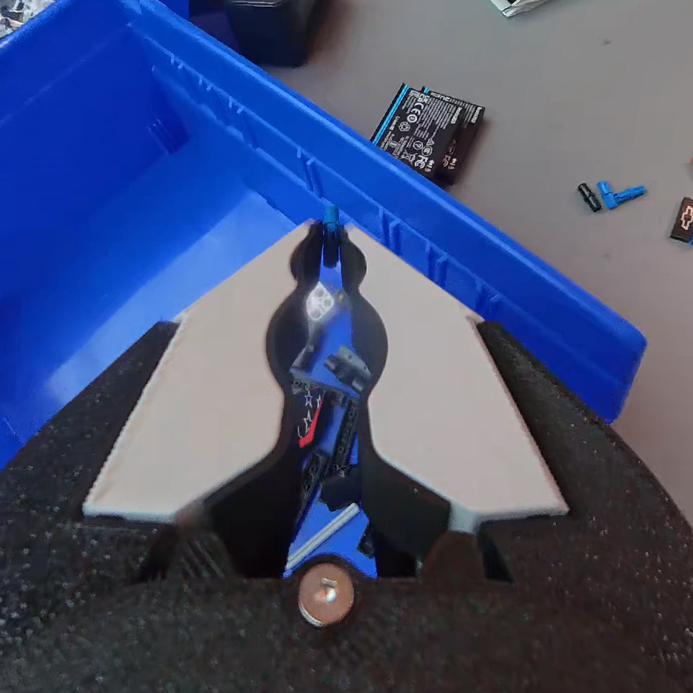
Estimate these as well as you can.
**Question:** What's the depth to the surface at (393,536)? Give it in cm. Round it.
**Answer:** 8 cm

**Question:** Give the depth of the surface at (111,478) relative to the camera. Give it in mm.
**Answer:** 70 mm

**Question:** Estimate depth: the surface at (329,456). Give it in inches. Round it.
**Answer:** 9 in

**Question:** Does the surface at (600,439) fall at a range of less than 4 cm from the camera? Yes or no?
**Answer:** No

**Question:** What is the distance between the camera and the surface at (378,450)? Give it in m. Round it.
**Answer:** 0.07 m

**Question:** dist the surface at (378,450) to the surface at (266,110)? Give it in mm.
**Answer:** 169 mm

